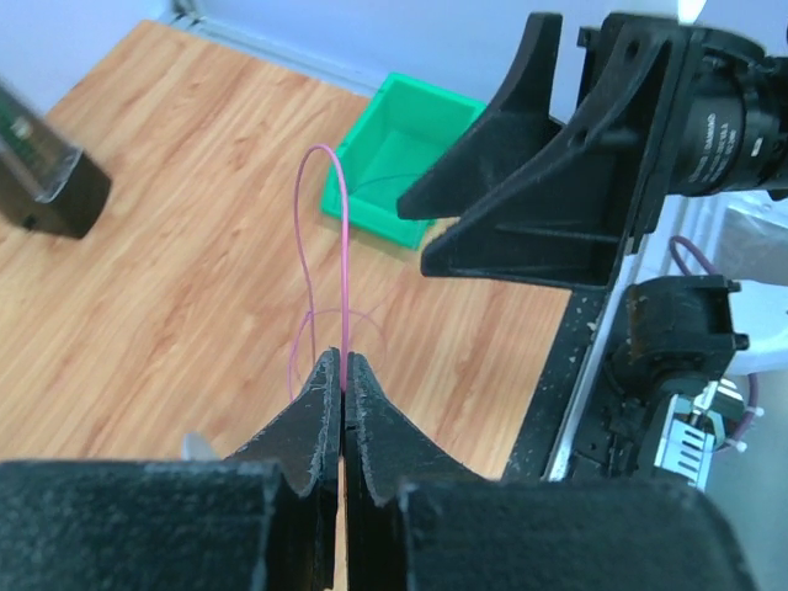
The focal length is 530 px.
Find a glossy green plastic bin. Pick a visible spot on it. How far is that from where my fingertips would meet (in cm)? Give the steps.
Where the fingertips would meet: at (343, 363), depth ~ 14.9 cm
Glossy green plastic bin: at (416, 117), depth ~ 64.5 cm
Forward = object depth - fingertip depth = 64.5 - 14.9 = 49.6 cm
Right of the fingertips ~ 8.5 cm
Down from the fingertips ~ -23.9 cm
Straight-line distance = sqrt(forward**2 + right**2 + down**2) = sqrt(49.6**2 + 8.5**2 + (-23.9)**2) = 55.7 cm
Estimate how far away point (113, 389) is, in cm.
53.8
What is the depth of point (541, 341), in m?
0.553
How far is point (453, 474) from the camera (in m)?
0.069
